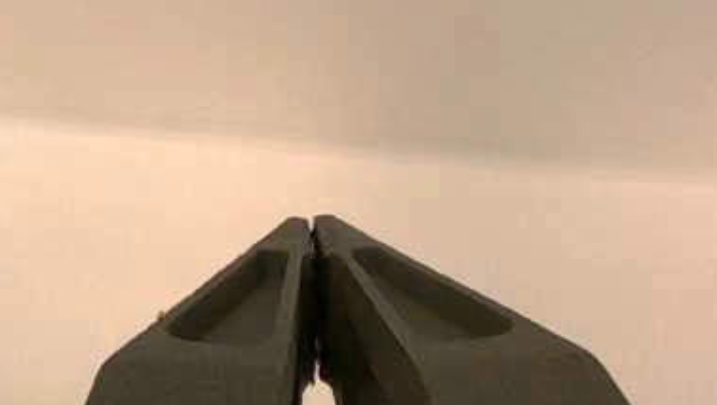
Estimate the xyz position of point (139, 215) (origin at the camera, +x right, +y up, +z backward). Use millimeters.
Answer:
(-138, -8, -502)

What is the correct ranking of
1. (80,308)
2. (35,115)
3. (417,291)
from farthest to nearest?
(35,115) > (80,308) > (417,291)

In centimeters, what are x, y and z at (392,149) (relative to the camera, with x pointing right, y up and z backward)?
(2.1, 3.5, -52.9)

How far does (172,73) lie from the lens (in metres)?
0.505

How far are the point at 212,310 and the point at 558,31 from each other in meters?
0.397

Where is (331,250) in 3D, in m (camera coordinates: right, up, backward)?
(-0.004, -0.007, -0.124)

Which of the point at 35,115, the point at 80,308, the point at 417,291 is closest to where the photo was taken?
the point at 417,291

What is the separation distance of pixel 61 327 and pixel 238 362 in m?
0.394

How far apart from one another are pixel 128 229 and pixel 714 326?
1.084ft

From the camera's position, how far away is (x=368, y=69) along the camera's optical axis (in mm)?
486

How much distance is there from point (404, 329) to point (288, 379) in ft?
0.053

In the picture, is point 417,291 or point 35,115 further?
point 35,115

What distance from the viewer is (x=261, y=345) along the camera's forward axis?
3.57 inches

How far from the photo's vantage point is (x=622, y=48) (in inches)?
18.20

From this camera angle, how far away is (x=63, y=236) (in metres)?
0.490

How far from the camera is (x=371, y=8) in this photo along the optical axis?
45.8cm

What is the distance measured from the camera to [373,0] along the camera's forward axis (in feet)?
1.490

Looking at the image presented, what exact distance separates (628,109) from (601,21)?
2.49 inches

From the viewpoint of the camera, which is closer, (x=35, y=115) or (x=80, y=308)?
(x=80, y=308)

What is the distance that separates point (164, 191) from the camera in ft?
1.702

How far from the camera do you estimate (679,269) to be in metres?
0.475
